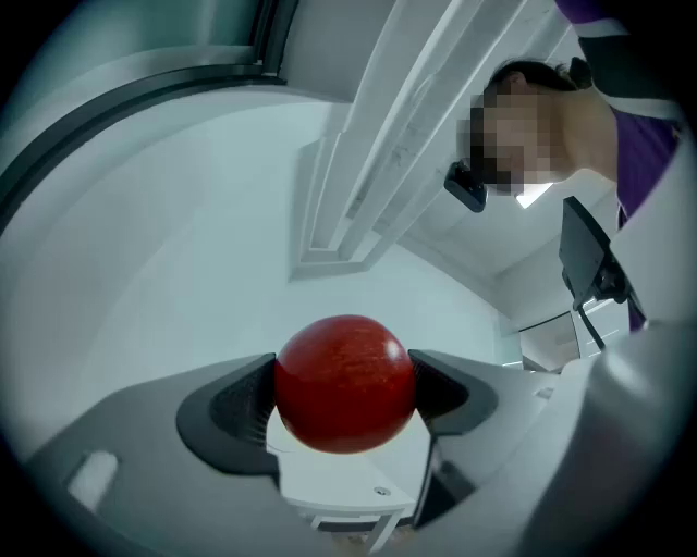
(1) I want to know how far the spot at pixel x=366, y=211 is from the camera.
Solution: 935 mm.
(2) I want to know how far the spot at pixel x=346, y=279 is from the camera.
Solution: 1226 mm.
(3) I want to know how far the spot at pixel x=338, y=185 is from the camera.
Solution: 826 mm.
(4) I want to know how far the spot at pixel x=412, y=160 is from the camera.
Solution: 604 mm.
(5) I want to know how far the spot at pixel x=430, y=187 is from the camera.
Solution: 685 mm.
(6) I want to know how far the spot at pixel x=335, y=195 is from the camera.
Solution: 881 mm.
